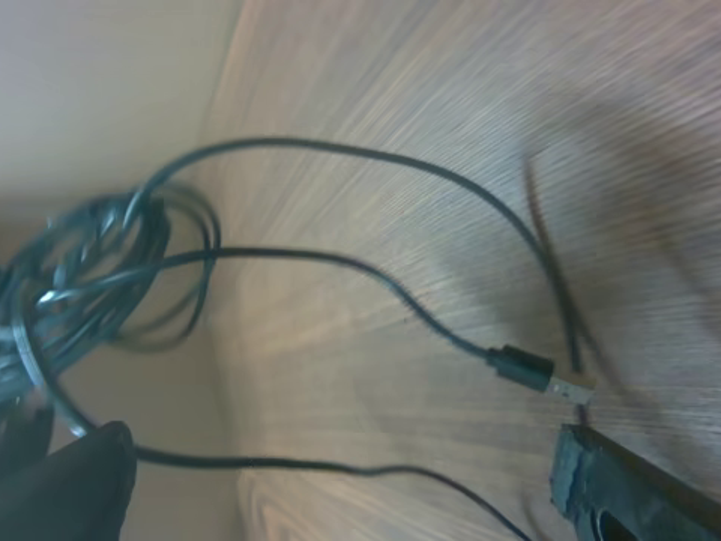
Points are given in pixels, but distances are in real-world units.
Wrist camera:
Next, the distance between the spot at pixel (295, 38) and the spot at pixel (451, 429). 34.1 cm
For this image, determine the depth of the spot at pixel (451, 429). 29.1 cm
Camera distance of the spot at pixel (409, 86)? 28.5 cm
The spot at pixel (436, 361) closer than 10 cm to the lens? no
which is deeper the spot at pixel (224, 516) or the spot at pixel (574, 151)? the spot at pixel (224, 516)
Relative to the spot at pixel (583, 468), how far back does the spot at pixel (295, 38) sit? 33.4 cm
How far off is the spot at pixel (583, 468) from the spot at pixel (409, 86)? 24.4 cm
